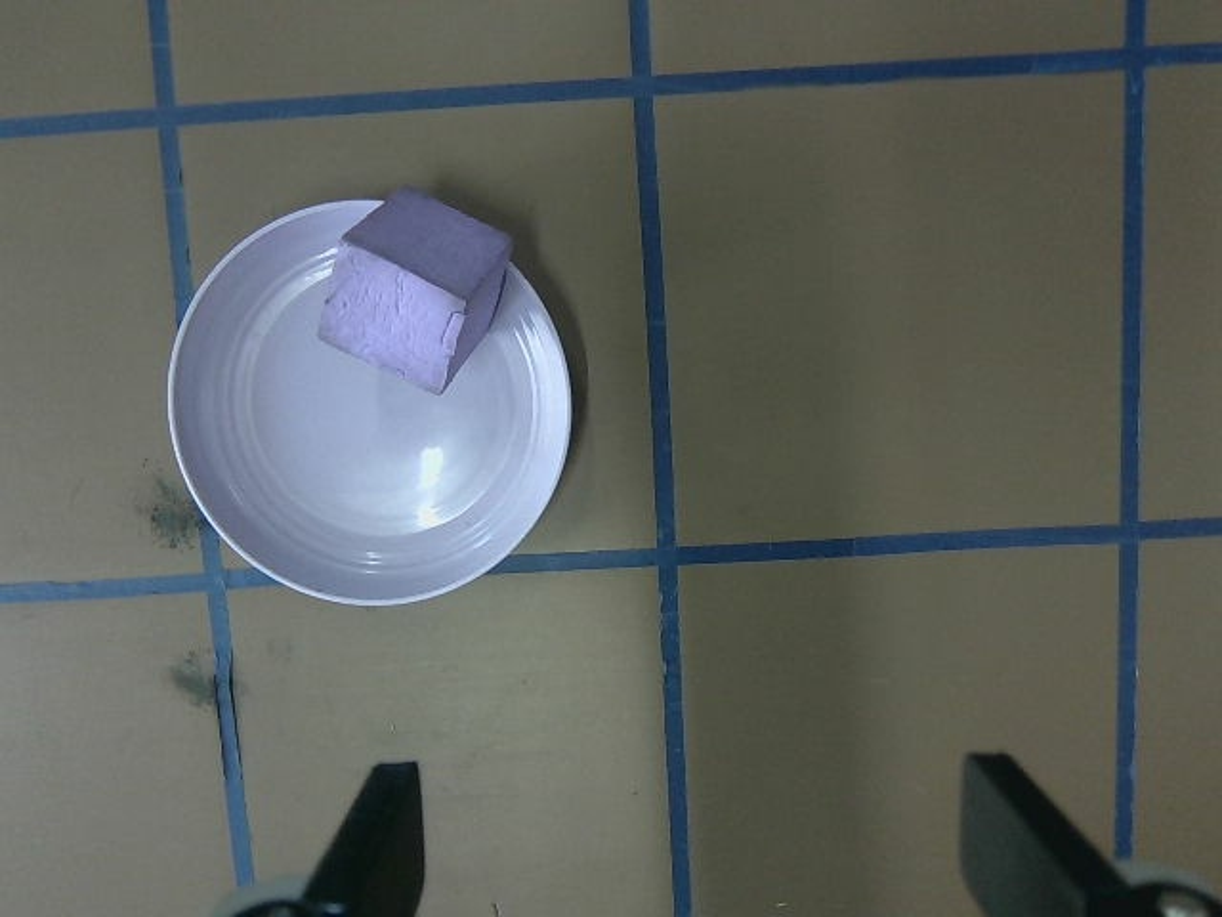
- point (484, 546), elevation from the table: 1.8 cm
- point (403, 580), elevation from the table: 1.7 cm
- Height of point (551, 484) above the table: 2.4 cm
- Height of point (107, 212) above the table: 0.0 cm
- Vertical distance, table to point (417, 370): 6.4 cm
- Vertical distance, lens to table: 45.4 cm
